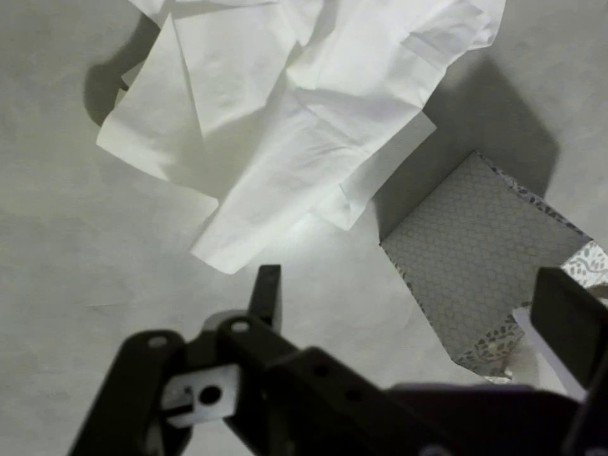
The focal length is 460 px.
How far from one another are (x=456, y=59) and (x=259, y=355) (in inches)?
11.35

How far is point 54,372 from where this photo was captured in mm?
404

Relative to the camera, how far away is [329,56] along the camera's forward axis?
0.242 metres

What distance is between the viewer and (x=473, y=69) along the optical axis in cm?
32.9

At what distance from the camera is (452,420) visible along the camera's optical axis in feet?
0.278

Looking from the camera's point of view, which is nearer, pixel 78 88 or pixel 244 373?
pixel 244 373

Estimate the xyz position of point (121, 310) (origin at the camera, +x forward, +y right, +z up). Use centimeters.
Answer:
(38.3, -14.7, -6.6)

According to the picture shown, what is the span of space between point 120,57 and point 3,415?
1.105 feet

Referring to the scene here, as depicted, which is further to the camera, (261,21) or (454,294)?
(454,294)

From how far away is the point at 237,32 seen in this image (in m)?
0.235

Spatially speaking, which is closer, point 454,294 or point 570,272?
point 570,272

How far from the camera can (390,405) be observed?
3.18 inches

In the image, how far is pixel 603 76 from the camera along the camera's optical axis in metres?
0.355

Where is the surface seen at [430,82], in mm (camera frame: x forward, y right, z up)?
(307, 85, 97)

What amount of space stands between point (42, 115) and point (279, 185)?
154 millimetres

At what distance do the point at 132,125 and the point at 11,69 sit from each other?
0.278 feet

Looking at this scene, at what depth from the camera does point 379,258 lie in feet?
1.340

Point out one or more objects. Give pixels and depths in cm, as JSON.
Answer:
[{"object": "box", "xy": [477, 253], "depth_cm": 32.0}]
